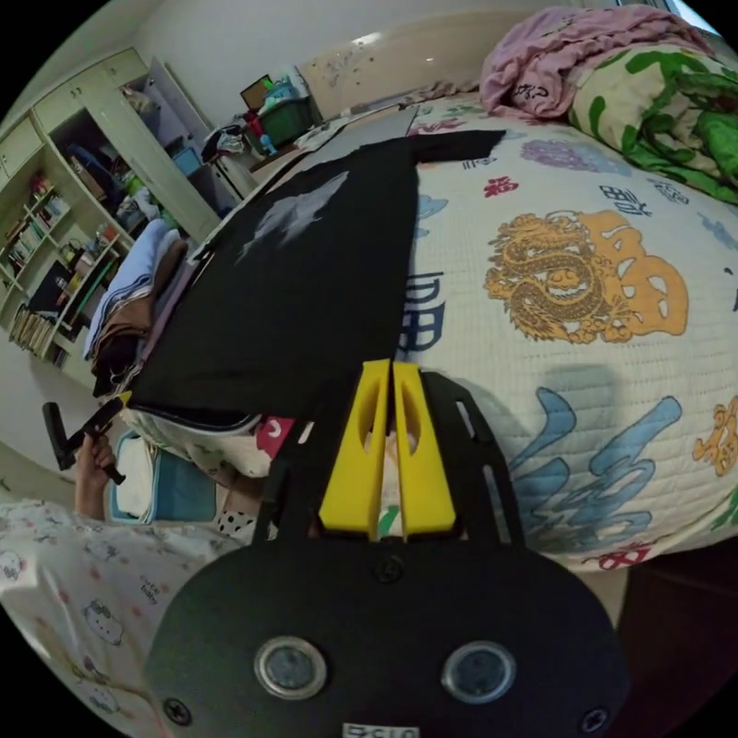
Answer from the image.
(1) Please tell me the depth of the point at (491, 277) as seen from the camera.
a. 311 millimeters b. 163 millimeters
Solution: a.
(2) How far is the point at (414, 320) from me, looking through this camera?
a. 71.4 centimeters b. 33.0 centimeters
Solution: b.
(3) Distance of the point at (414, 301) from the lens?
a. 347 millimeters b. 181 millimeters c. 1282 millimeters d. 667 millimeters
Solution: a.
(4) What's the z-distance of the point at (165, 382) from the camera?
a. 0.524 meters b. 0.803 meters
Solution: a.
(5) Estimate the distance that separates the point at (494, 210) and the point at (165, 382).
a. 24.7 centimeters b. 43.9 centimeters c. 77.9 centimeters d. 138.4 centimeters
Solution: c.
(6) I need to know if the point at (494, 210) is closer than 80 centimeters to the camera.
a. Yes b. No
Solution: a.
